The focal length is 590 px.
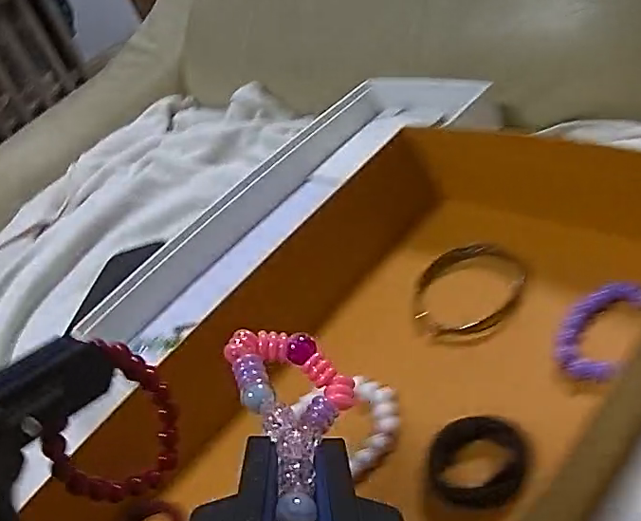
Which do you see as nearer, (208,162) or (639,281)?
(639,281)

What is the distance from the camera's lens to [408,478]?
24.2 cm

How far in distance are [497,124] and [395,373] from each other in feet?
0.809

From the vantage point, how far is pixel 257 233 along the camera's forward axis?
46.2 centimetres

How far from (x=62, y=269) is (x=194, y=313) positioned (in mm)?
226

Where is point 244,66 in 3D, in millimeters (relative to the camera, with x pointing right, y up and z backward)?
(-95, 248, -715)

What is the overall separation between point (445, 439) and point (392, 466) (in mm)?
29

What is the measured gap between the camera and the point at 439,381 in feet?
0.903

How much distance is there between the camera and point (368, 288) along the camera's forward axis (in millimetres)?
354

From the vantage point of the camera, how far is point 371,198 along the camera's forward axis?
1.166 ft

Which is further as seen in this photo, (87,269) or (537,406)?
(87,269)

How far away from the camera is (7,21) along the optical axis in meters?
1.687

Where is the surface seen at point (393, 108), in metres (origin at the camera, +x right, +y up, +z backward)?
(0.066, 0.138, -0.516)

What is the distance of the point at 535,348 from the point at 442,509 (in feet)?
0.293

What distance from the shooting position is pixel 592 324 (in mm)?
258

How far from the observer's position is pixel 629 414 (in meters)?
0.195

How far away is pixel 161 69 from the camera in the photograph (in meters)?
0.875

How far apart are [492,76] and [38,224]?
548 mm

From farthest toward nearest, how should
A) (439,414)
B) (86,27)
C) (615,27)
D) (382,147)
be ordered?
(86,27) → (615,27) → (382,147) → (439,414)

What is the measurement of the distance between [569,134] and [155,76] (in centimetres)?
67.2

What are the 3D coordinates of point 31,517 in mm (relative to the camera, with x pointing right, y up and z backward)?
(-149, -132, -254)

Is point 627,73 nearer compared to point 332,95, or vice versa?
point 627,73

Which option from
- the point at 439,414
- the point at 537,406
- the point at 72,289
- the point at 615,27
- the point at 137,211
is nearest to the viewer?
the point at 537,406
